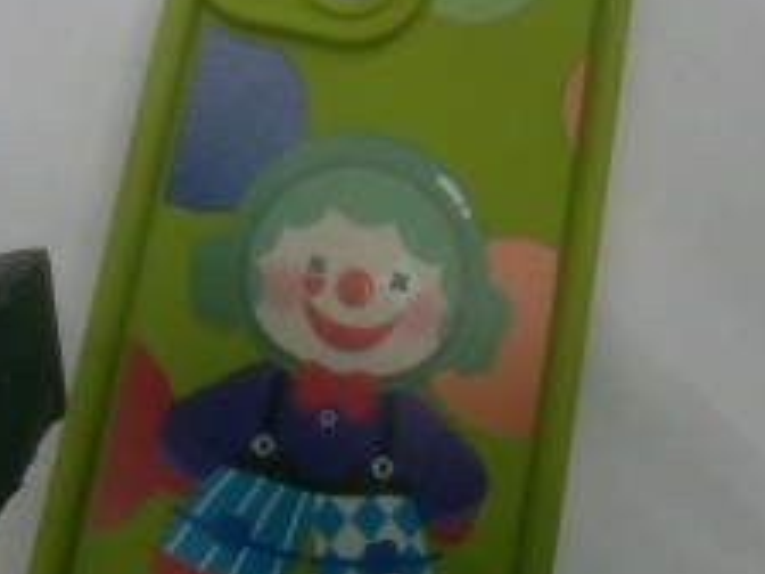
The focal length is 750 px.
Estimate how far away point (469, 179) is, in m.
0.121
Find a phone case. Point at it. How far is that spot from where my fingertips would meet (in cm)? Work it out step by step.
Where the fingertips would meet: pixel (409, 261), depth ≈ 11.2 cm
Phone case: pixel (309, 483), depth ≈ 11.2 cm
Forward = object depth − fingertip depth = 11.2 − 11.2 = 0.0 cm
Right of the fingertips ≈ -1.5 cm
Down from the fingertips ≈ 3.3 cm
Total distance = √(forward² + right² + down²) = √(0.0² + (-1.5)² + 3.3²) = 3.6 cm
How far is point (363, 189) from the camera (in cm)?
12.0
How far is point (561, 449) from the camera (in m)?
0.116
